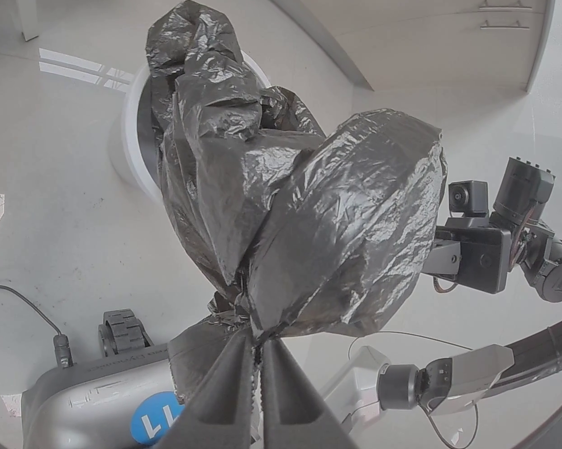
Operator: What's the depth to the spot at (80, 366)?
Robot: Around 23.0 cm.
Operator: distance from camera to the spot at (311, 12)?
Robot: Around 60.3 cm.
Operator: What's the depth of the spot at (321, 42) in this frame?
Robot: Around 76.7 cm.
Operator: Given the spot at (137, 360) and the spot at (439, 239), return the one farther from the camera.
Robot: The spot at (137, 360).
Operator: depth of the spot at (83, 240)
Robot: Around 34.2 cm.
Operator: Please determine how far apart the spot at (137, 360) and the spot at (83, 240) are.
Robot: Around 24.0 cm.
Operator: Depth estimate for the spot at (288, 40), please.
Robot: Around 65.5 cm.
